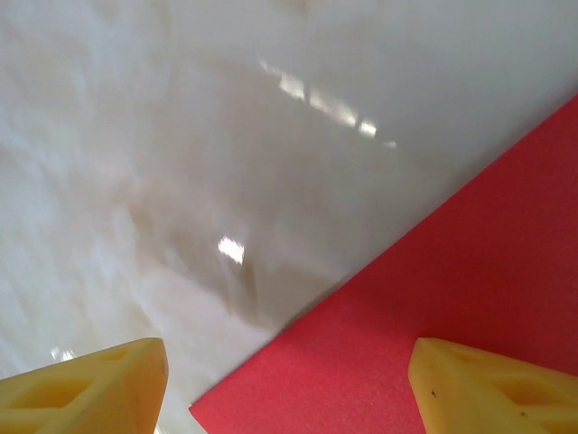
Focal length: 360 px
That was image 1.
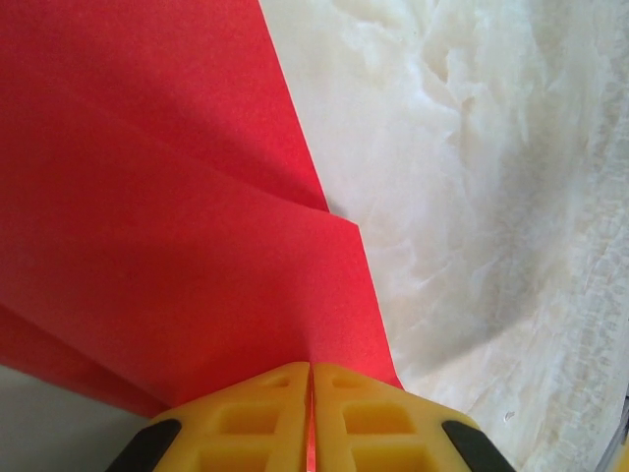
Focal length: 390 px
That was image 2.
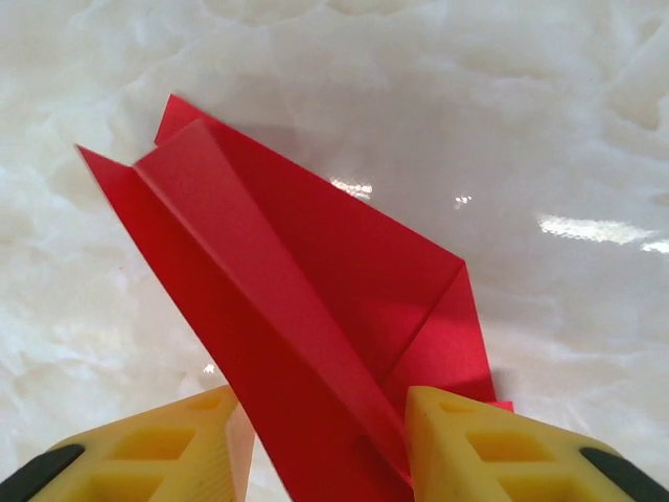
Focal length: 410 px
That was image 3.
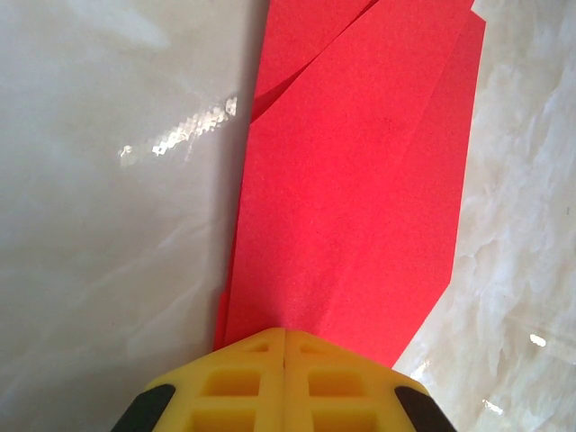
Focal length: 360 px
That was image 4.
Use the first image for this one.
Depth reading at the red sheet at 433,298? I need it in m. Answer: 0.087
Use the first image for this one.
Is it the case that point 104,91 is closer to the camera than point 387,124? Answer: No.
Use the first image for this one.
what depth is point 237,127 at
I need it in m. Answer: 0.093
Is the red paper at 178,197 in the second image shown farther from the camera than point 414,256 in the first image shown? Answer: No.
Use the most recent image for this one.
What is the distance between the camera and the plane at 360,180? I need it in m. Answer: 0.100
